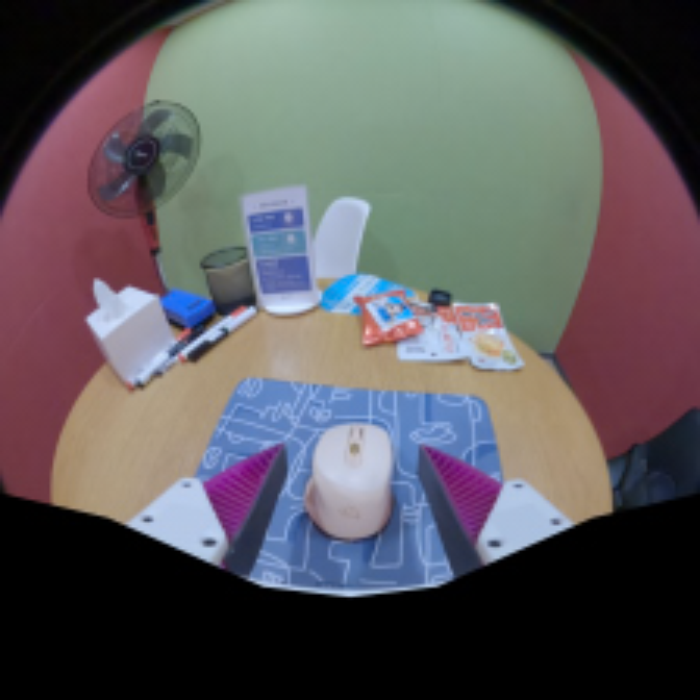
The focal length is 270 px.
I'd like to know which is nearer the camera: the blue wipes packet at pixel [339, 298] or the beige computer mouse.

the beige computer mouse

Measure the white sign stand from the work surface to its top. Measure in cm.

about 19 centimeters

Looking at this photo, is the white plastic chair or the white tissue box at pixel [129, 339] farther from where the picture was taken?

the white plastic chair

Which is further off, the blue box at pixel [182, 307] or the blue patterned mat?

the blue box

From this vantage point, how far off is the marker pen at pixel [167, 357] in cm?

about 34 centimeters

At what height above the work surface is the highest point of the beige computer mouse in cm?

about 5 centimeters

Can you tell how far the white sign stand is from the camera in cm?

about 38 centimeters

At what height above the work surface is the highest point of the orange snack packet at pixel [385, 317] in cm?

about 3 centimeters

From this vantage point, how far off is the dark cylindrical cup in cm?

about 41 centimeters

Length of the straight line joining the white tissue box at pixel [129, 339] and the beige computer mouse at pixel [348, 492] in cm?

about 35 centimeters

